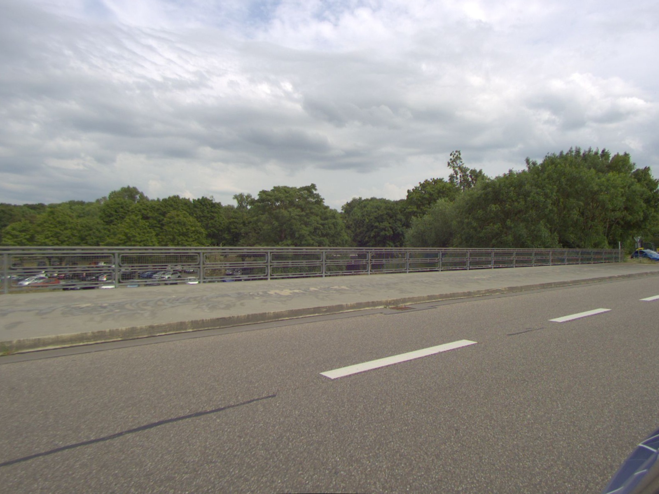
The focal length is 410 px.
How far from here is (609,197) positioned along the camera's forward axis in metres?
27.6

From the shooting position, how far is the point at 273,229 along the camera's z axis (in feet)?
205

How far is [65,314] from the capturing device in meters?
7.26

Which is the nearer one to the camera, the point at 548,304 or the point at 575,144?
the point at 548,304

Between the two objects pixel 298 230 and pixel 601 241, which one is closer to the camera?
pixel 601 241

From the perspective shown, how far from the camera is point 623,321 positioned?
819cm

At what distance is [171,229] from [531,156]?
57923 mm

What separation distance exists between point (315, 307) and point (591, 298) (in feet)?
27.7

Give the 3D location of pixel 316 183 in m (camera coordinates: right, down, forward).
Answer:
(-2.05, -9.35, 62.71)

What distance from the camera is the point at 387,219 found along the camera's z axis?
74.3m

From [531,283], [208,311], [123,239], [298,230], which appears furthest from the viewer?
[123,239]

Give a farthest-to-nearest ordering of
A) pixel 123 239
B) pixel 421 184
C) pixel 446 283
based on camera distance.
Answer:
1. pixel 421 184
2. pixel 123 239
3. pixel 446 283

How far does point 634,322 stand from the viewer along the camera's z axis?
8056 mm

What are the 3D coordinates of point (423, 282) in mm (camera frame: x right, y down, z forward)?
(3193, 1152, 13930)

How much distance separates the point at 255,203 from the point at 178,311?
55.5 meters

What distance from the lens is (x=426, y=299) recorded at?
1109 cm

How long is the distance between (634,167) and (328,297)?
117 ft

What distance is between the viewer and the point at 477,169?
5230 centimetres

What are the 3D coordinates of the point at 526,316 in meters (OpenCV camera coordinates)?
(4.18, 1.42, 8.75)

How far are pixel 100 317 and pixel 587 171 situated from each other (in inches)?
1236

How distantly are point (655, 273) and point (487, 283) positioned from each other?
49.2 ft

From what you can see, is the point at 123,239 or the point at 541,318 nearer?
the point at 541,318

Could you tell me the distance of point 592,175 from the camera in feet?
92.8
